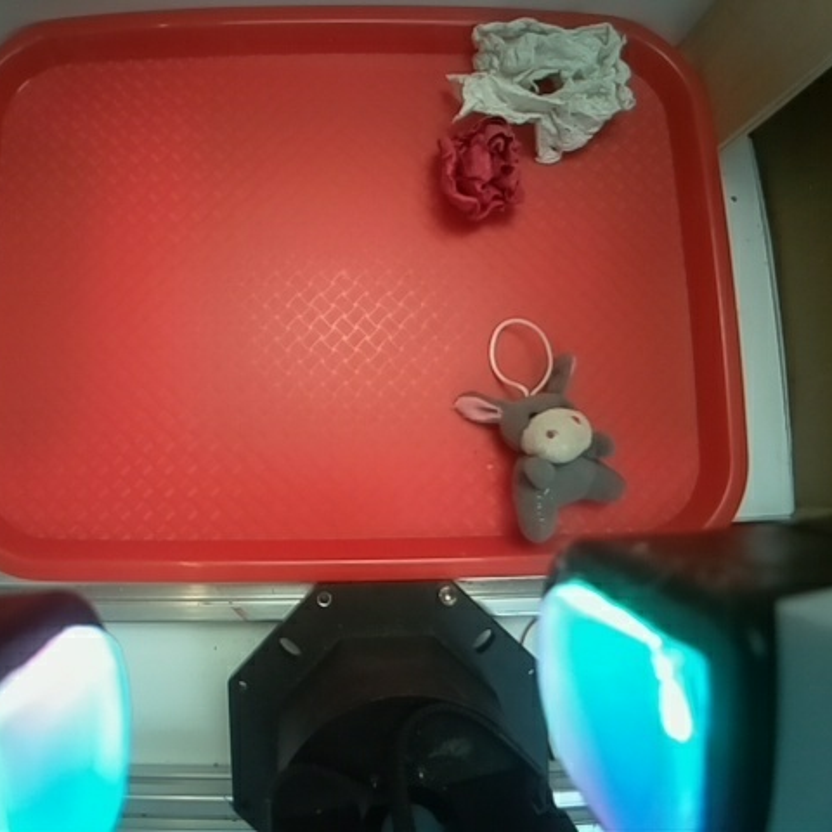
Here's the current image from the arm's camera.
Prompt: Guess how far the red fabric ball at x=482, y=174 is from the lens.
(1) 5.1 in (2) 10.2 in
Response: 2

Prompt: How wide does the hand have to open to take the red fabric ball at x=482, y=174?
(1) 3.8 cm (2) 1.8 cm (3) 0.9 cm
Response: 1

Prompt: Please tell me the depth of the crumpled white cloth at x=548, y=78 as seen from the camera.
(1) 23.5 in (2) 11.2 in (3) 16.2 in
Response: 2

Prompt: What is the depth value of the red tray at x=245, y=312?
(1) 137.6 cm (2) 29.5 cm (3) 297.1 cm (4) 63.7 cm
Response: 2

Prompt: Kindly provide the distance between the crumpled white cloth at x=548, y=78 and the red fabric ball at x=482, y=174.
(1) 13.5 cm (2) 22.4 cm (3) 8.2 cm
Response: 3

